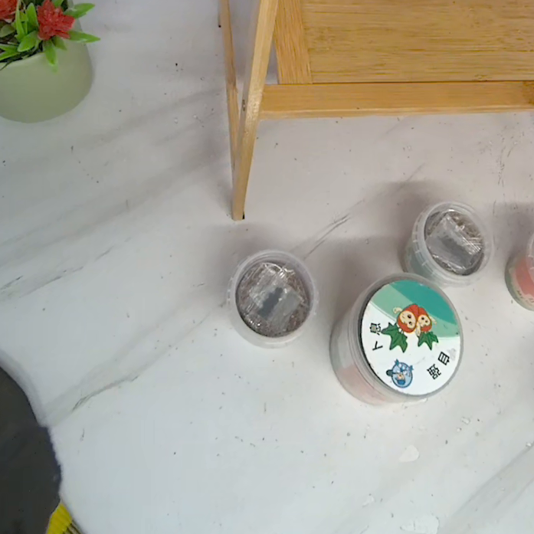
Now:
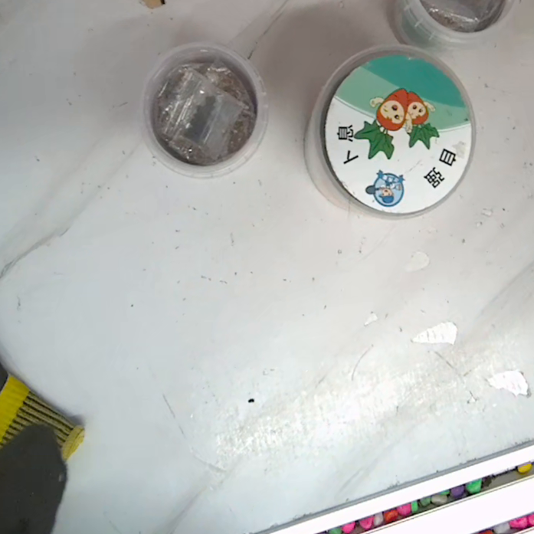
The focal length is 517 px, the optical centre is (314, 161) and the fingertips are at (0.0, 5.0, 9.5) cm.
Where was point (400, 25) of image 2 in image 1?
[409, 263]
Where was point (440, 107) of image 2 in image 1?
[439, 321]
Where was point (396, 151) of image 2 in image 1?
[409, 347]
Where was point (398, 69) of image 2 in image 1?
[413, 290]
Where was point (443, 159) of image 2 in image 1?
[441, 359]
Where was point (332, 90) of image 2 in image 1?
[368, 296]
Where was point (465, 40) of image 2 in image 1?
[455, 280]
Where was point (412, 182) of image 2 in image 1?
[418, 372]
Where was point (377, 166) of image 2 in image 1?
[395, 356]
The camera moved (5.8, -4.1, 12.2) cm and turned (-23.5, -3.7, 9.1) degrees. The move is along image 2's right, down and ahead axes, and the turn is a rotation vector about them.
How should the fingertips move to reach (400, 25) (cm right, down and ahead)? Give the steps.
Same point in image 1: (409, 263)
Lens distortion: small
Corrected for the turn = (409, 263) rotated by (23.5, 3.7, -9.1) degrees = (444, 29)
Disparity in x = 444 - 400 = 44 px
Pixels from centre = 444 - 314 = 130 px
Depth = (focal length * move right - pixels from centre * move ahead) / disparity = (517 * 5.8 - 130 * 12.2) / 44 = (2998.6 - 1586) / 44 = 1412.6 / 44 = 32.1 cm
Right of the camera ≈ 5.3 cm
Down from the camera ≈ -7.9 cm
From the fingertips = (right, down, depth) - fingertips = (5.3, -7.9, 32.1) - (0.0, 5.0, 9.5) = (5.3, -12.9, 22.6) cm
Would the fingertips close on that exact spot? no
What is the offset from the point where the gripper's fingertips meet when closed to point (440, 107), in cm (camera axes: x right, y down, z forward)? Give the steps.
Same point in image 1: (439, 321)
Lens distortion: small
Corrected for the turn = (439, 321) rotated by (23.5, 3.7, -9.1) degrees = (477, 82)
Disparity in x = 477 - 440 = 37 px
Pixels from centre = 477 - 314 = 163 px
Depth = (focal length * move right - pixels from centre * move ahead) / disparity = (517 * 5.8 - 163 * 12.2) / 37 = (2998.6 - 1988.6) / 37 = 1010 / 37 = 27.3 cm
Right of the camera ≈ 6.6 cm
Down from the camera ≈ -2.7 cm
From the fingertips = (right, down, depth) - fingertips = (6.6, -2.7, 27.3) - (0.0, 5.0, 9.5) = (6.6, -7.7, 17.8) cm
Would the fingertips close on that exact spot? no
